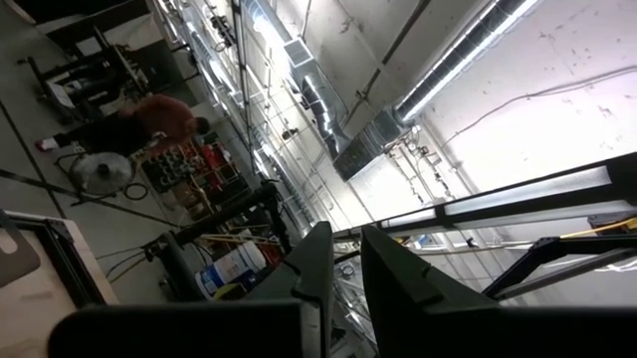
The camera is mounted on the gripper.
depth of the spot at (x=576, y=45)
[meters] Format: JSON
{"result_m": 1.72}
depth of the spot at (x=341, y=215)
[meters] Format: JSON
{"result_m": 5.40}
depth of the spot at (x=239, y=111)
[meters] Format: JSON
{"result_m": 5.13}
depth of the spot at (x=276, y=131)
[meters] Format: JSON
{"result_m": 5.33}
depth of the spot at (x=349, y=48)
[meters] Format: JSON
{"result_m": 3.28}
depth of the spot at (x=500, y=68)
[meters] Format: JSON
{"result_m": 2.15}
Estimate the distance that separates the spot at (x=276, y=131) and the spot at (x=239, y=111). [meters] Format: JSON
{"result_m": 0.66}
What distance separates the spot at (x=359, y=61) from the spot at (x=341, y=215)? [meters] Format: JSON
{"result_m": 2.79}
